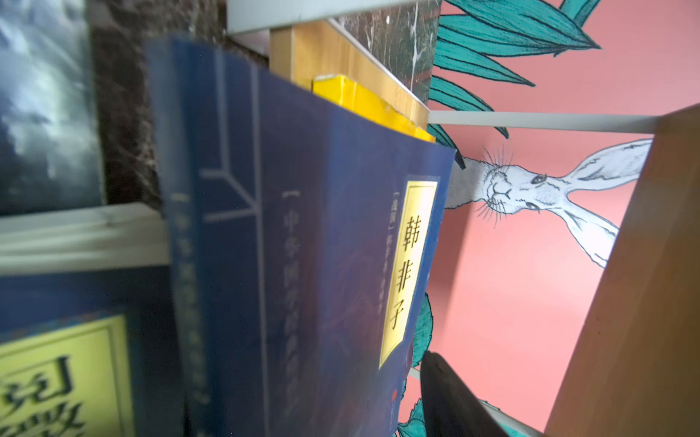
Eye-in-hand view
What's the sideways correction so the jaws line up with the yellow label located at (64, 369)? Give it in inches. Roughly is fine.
2 left
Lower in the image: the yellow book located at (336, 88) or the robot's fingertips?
the robot's fingertips
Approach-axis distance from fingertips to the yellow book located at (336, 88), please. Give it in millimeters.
38
